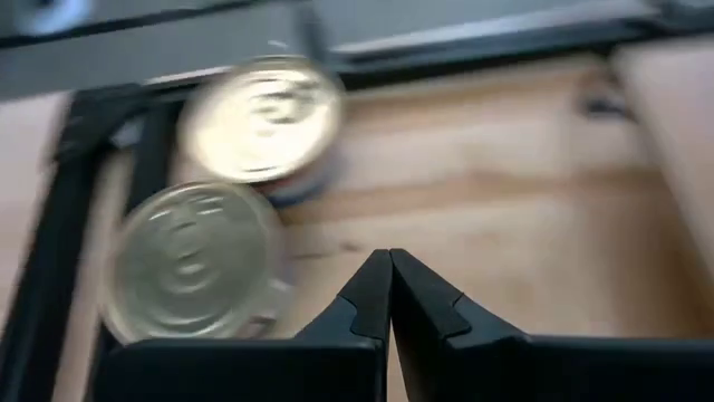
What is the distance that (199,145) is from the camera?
0.194 meters

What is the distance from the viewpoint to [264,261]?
17.5 centimetres

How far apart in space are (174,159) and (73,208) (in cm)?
6.8

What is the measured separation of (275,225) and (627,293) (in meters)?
0.179

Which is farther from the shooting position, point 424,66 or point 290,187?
point 424,66

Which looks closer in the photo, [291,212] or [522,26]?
[291,212]

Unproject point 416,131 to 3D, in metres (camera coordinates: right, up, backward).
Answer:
(0.036, 0.046, -0.229)

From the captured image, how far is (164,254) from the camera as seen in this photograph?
17.8cm

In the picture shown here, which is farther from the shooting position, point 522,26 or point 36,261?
point 522,26

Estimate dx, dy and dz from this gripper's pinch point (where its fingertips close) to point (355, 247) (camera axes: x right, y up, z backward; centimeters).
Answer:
(-1.2, -0.5, -9.5)

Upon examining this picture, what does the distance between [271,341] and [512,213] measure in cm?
19.1

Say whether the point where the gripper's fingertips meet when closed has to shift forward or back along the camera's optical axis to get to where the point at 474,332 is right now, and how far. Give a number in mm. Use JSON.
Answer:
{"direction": "back", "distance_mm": 51}

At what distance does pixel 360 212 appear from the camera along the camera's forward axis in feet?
0.695

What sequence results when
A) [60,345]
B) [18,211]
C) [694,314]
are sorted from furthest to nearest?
[18,211] → [60,345] → [694,314]

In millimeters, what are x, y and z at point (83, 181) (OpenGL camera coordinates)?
(-176, 14, -228)

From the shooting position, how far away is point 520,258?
19.1 centimetres

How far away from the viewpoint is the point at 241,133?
0.197 meters

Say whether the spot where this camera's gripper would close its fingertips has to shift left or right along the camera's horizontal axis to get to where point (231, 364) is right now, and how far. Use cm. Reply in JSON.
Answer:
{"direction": "left", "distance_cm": 2.3}

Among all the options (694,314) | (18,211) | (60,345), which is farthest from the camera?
(18,211)

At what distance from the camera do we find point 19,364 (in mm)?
187

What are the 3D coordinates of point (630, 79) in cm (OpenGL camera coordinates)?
(17.1, 7.8, -22.5)

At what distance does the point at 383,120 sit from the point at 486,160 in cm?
7.0

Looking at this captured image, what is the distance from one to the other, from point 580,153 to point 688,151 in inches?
2.30

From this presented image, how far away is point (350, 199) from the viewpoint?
216mm

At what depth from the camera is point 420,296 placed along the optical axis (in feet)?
0.242

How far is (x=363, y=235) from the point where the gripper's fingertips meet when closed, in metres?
0.098

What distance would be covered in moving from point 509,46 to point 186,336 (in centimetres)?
25.5
